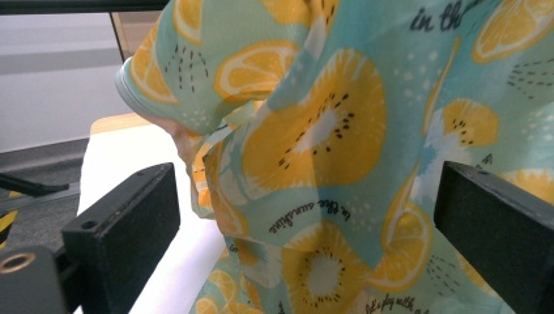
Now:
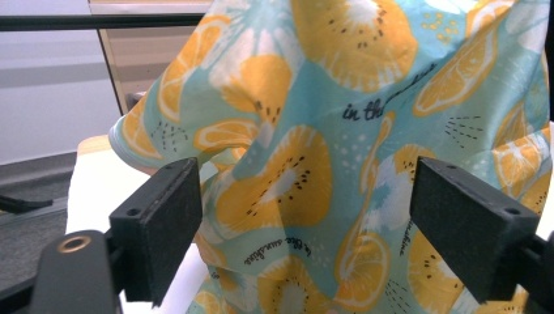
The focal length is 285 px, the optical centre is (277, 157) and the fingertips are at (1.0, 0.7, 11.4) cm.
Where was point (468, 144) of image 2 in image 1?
[539, 93]
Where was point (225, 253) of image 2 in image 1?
[248, 218]
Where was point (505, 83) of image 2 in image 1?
out of view
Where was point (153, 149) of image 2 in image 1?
[167, 90]
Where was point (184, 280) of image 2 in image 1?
[201, 255]
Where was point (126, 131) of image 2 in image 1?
[135, 70]
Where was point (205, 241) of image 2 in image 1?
[227, 202]
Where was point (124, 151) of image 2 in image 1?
[134, 96]
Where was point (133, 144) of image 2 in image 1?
[144, 86]
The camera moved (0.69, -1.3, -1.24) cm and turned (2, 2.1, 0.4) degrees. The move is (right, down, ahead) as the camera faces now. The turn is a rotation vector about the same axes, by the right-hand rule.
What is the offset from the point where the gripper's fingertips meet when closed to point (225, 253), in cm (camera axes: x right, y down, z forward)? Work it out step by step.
Match in image 1: (248, 218)
Lens distortion: small
Corrected for the turn = (248, 218) rotated by (-2, -2.1, -0.4) degrees = (238, 229)
Parallax in y = 229 - 253 = -24 px
Pixels from centre = 229 - 157 = 72 px
Depth = (focal length × move down - pixels from centre × move ahead) / parallax = (285 × (-1.3) - 72 × (-1.24)) / (-24) = (-370.5 - (-89.28)) / (-24) = -281.22 / (-24) = 11.7 cm
Right of the camera = (x - centre x) × depth / focal length = (225 - 277) × 11.7 / 285 = -2.1 cm
Down from the camera = (y - centre y) × depth / focal length = (253 - 157) × 11.7 / 285 = 3.9 cm
Offset = (right, down, depth) - fingertips = (-2.1, 3.9, 11.7) - (1.0, 0.7, 11.4) = (-3.1, 3.2, 0.3) cm
Would closing now pinch that exact spot? no
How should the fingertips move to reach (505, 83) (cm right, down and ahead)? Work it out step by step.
Match in image 1: out of view, so can't triangulate
Depth by eye ≈ 12.4 cm
Right of the camera = (x - centre x) × depth / focal length = (505 - 277) × 12.4 / 285 = 9.9 cm
Down from the camera = (y - centre y) × depth / focal length = (83 - 157) × 12.4 / 285 = -3.2 cm
Offset = (right, down, depth) - fingertips = (9.9, -3.2, 12.4) - (1.0, 0.7, 11.4) = (8.9, -3.9, 1.0) cm
Would closing now pinch that exact spot? no
